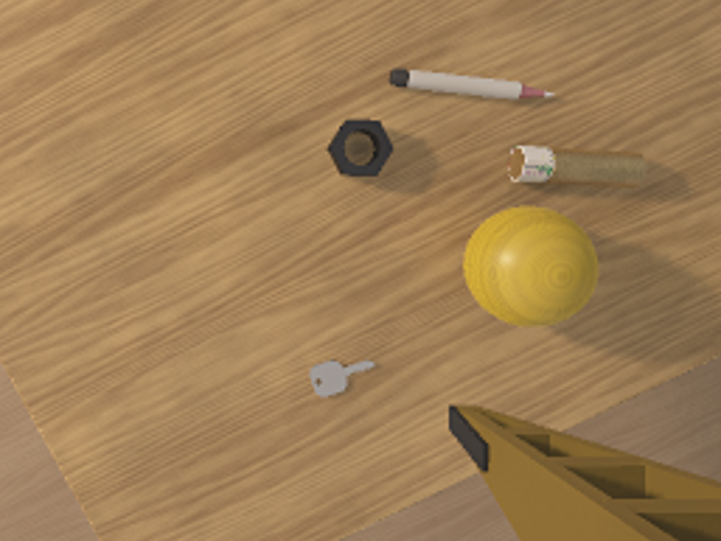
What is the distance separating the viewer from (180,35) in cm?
30.1

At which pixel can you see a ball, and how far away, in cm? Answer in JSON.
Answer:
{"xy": [531, 267], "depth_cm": 29.5}

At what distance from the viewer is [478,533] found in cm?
126.0

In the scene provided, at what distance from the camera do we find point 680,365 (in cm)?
39.4

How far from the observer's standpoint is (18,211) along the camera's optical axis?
297 mm

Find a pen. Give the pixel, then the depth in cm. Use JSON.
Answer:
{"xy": [461, 85], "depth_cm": 32.8}

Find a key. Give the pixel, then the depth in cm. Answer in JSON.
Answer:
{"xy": [335, 377], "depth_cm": 34.9}

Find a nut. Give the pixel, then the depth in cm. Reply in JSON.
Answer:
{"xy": [377, 147], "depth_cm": 32.5}

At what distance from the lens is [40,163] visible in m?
0.296

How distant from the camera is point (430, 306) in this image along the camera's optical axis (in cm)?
35.7

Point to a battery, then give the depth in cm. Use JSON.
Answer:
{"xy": [576, 166], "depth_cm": 33.8}

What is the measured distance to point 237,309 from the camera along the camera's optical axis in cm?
33.3

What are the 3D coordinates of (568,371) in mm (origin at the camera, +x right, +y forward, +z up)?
(124, 380, -61)

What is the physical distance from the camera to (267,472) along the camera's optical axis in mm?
353
